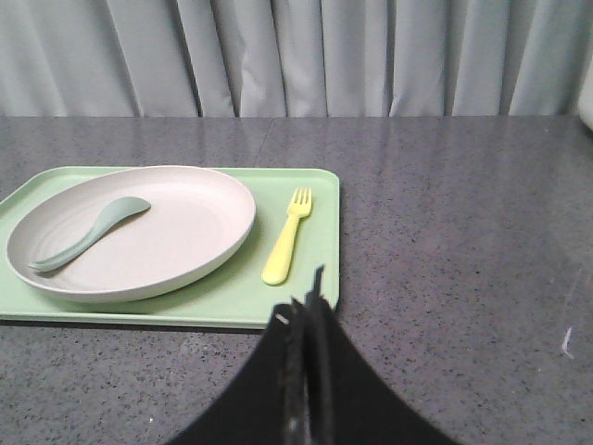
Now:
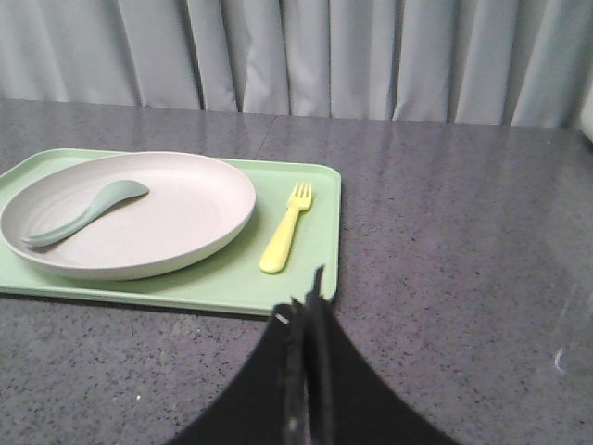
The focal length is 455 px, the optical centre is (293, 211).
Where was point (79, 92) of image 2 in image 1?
[77, 105]
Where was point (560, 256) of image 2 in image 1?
[559, 250]
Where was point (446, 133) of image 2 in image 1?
[443, 126]
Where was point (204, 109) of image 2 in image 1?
[201, 116]
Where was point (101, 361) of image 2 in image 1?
[113, 385]
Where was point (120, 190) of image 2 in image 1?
[123, 207]
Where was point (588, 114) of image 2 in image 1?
[586, 99]
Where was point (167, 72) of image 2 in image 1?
[162, 82]
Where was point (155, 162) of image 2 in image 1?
[155, 177]
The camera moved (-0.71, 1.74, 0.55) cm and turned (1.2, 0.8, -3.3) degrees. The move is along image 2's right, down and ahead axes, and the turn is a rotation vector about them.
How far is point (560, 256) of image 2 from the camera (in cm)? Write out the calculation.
Same point in image 1: (559, 250)
Lens distortion: small
Without the rotation = (559, 250) rotated by (-1.2, -0.8, 3.3) degrees = (548, 274)
Parallax in y = 274 - 256 = 18 px
Pixels from centre = 274 - 211 = 63 px
Depth = (focal length * move down - pixels from centre * move ahead) / parallax = (455 * 1.74 - 63 * 0.55) / 18 = (791.7 - 34.65) / 18 = 757.05 / 18 = 42.1 cm
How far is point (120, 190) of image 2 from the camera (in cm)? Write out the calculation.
Same point in image 1: (123, 207)
Lens distortion: small
Without the rotation = (123, 207) rotated by (-1.2, -0.8, 3.3) degrees = (116, 207)
Parallax in y = 207 - 190 = 17 px
Pixels from centre = 207 - 211 = -4 px
Depth = (focal length * move down - pixels from centre * move ahead) / parallax = (455 * 1.74 - (-4) * 0.55) / 17 = (791.7 - (-2.2)) / 17 = 793.9 / 17 = 46.7 cm
